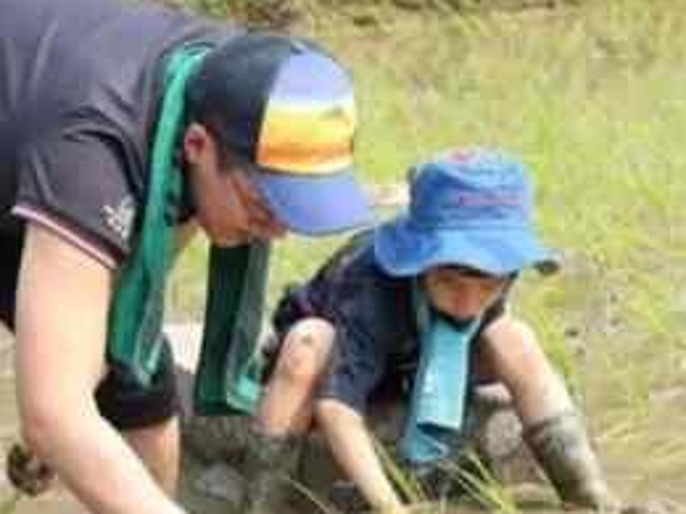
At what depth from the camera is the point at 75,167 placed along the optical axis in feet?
10.7

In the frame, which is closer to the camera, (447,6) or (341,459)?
(341,459)

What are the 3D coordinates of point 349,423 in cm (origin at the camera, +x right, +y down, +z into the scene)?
(1, 25, 400)

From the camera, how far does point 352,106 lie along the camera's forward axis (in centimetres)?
325

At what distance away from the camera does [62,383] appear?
126 inches

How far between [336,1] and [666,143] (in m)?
3.14

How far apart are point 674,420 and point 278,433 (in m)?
0.71

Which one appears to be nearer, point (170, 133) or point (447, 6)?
point (170, 133)

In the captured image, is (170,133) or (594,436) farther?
(594,436)

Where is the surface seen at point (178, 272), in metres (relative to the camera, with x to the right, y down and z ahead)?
(-0.36, 0.03, 5.73)

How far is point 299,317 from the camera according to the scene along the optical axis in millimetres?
4299

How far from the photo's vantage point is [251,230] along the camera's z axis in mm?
3347

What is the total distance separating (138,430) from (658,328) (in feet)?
3.35

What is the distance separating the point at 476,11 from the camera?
9.24 meters

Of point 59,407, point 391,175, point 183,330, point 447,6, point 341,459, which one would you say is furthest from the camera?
point 447,6

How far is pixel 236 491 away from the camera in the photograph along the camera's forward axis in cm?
433

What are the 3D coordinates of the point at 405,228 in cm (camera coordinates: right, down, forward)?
(10, -4, 403)

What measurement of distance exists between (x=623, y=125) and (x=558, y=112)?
0.95 feet

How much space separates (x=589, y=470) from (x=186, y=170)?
969 mm

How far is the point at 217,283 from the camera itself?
12.4 feet

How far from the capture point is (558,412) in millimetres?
4015

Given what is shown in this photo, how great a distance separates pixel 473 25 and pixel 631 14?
0.54 metres

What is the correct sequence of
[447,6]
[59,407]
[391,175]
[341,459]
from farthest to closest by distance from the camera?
[447,6] > [391,175] > [341,459] > [59,407]
